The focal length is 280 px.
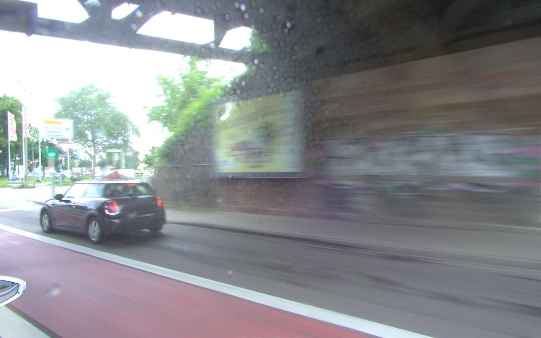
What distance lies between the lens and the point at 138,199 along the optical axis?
6.31 metres

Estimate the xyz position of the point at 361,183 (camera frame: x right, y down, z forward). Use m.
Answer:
(2.56, 0.25, 7.81)

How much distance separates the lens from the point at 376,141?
7.64m

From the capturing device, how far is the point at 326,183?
834 centimetres

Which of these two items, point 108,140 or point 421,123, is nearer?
point 421,123

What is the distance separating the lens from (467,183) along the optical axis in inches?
257

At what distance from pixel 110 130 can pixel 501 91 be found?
40.8 metres

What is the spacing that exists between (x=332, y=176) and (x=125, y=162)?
4158 cm

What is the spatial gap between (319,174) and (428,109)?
3.32 meters

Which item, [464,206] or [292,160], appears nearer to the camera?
[464,206]

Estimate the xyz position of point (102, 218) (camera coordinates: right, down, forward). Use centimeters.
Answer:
(-383, 97, 631)

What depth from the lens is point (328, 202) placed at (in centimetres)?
829

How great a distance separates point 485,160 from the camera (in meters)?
6.38

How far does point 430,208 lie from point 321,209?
2.90 metres

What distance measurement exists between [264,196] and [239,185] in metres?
1.16

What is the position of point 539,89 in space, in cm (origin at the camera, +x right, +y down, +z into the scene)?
(573, -174, 590)

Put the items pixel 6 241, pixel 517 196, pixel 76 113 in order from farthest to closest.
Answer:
pixel 76 113 > pixel 6 241 > pixel 517 196

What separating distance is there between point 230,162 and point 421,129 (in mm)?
6158

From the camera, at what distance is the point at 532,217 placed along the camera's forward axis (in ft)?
19.4

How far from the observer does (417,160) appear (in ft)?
23.4

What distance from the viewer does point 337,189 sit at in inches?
321

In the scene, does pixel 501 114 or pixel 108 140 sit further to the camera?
pixel 108 140

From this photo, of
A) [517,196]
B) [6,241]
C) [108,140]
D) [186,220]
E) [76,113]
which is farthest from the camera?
[108,140]
